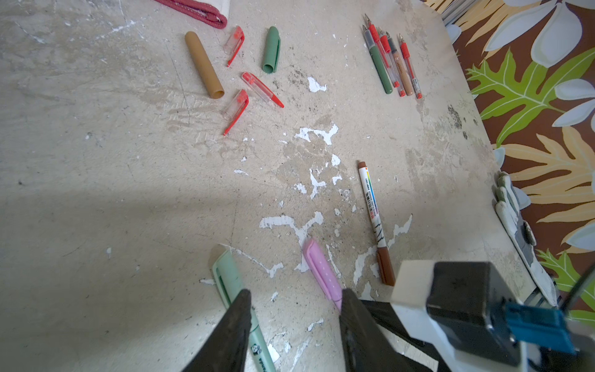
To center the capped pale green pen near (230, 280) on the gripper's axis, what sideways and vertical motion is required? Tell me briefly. Shift 5.0 cm left and 4.4 cm down.
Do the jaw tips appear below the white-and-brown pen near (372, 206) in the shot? Yes.
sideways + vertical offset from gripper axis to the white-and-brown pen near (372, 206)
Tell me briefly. Move 9.3 cm right and 5.0 cm down.
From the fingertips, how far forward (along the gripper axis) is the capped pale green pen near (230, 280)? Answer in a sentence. The approach depth from the fingertips to the capped pale green pen near (230, 280) is about 4.7 cm.
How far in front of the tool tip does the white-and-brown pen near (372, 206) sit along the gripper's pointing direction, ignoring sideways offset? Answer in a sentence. The along-axis distance from the fingertips to the white-and-brown pen near (372, 206) works out to 15.3 cm.
